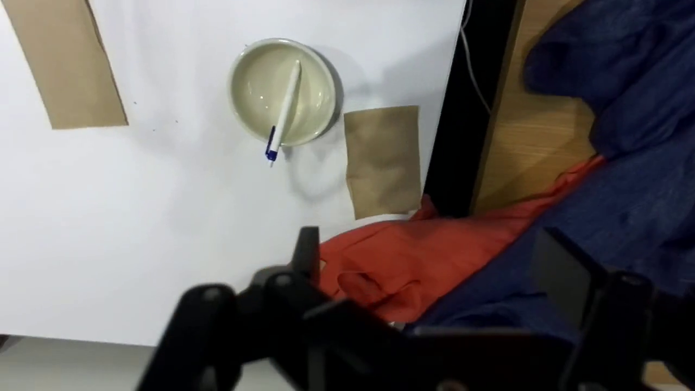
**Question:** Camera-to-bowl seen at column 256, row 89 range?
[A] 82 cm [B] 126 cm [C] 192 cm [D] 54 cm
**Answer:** [D] 54 cm

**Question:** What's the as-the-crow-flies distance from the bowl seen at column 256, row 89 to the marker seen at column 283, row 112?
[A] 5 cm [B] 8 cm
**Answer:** [A] 5 cm

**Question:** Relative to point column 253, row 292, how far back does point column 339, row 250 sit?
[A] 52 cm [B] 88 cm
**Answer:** [A] 52 cm

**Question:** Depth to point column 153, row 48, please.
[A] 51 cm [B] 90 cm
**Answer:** [A] 51 cm

